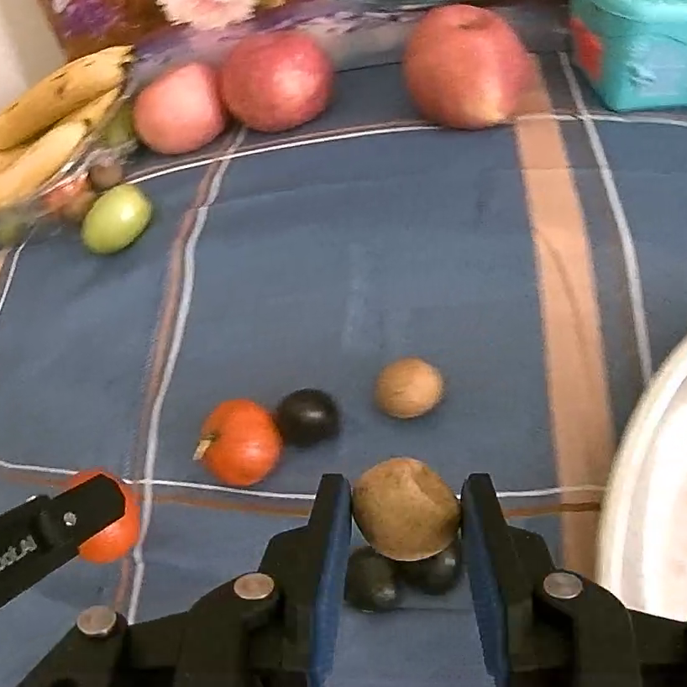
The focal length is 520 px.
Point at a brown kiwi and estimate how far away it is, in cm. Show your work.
Position in the image: (409, 387)
Edge pixels: (374, 388), (443, 388)
Size in pixels = 443 - 374 = 69 px
Physical size ≈ 2.8 cm
Distance from the camera = focal length * physical size / size in pixels = 520 * 2.8 / 69 = 21.1 cm
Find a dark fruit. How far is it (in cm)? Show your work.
Position in the image: (308, 416)
Edge pixels: (278, 429), (337, 404)
Size in pixels = sqrt((337 - 278)^2 + (429 - 404)^2) = 64 px
Physical size ≈ 2.7 cm
Distance from the camera = focal length * physical size / size in pixels = 520 * 2.7 / 64 = 21.9 cm
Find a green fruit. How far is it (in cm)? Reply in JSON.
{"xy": [115, 219], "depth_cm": 28.4}
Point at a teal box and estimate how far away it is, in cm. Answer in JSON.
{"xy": [642, 37], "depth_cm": 22.7}
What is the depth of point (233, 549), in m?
0.21
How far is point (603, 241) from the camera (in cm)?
23.1
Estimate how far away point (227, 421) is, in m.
0.20
